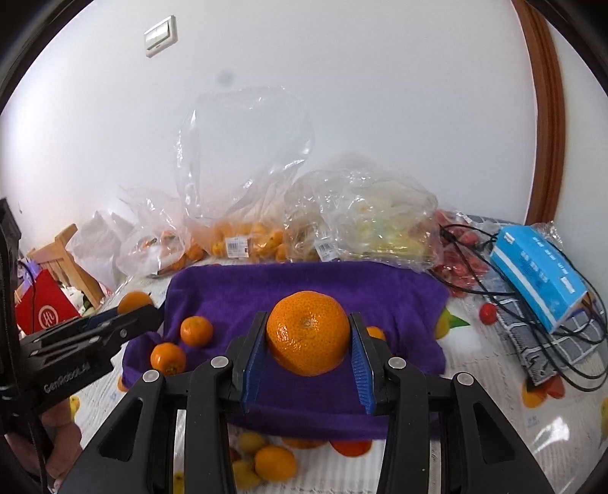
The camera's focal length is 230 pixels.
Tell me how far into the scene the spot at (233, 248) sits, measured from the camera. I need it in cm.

~40.3 cm

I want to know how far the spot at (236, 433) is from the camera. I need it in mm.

~170 mm

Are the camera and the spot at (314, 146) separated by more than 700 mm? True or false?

false

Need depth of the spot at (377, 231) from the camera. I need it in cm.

~28.1 cm

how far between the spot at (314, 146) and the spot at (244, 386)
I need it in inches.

~16.1 in

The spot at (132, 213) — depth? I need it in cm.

~53.0 cm

